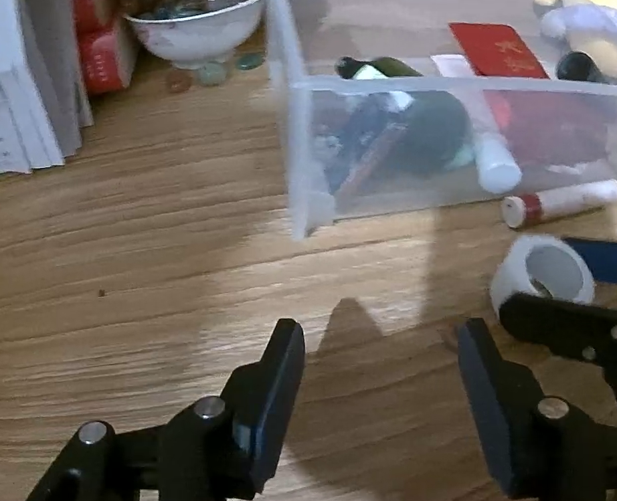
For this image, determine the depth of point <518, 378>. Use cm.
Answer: 7.8 centimetres
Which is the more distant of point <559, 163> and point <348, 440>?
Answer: point <559, 163>
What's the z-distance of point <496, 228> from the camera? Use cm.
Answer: 18.6 centimetres
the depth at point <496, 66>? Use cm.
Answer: 22.1 centimetres
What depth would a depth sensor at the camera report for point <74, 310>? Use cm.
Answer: 16.1 centimetres
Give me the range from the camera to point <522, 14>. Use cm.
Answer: 25.5 centimetres
